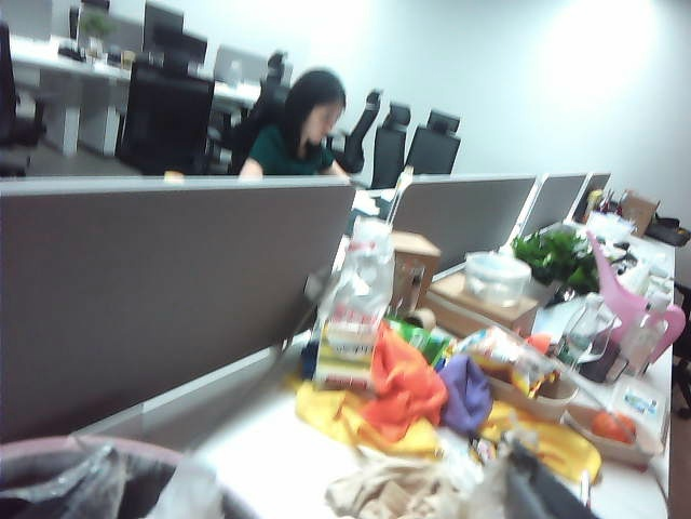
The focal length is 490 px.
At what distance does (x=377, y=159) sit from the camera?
3500mm

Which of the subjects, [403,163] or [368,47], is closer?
[403,163]

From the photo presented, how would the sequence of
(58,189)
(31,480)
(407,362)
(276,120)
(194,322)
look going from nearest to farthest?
(31,480), (58,189), (194,322), (407,362), (276,120)

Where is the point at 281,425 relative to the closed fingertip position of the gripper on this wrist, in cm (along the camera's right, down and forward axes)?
(-10.5, 21.9, 67.1)

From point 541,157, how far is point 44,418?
4.178 meters

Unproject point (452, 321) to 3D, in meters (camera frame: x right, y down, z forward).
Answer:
(0.229, 0.142, 1.143)

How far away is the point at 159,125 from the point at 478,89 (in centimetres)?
272.5

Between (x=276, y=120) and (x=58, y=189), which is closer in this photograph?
(x=58, y=189)

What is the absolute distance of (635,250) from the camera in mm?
2982

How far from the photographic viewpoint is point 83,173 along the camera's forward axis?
3.351 meters

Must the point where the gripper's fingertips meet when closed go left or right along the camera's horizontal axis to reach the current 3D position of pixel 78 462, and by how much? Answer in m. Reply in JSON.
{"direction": "left", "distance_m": 0.161}

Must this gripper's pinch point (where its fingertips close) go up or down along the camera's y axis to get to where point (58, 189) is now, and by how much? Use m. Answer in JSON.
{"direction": "up", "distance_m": 0.105}

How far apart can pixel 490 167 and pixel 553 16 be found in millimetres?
1245

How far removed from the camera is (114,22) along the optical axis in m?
3.770

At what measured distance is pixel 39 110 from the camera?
303.3 cm

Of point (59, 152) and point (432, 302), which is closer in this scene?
point (432, 302)

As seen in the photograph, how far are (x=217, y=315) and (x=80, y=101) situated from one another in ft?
11.554

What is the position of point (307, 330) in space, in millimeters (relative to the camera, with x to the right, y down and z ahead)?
(-96, 140, 985)

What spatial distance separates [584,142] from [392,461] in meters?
3.829

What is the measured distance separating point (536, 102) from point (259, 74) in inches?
103.52

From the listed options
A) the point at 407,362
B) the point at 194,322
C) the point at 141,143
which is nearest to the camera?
the point at 194,322

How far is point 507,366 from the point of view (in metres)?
0.896

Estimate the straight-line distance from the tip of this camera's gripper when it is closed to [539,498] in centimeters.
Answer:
4.2

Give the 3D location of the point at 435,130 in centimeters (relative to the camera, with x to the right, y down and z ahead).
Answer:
(75.1, -121.1, 455.7)

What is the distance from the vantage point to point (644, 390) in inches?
46.77

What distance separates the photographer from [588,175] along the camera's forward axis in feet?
10.461

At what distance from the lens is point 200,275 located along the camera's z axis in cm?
66.9
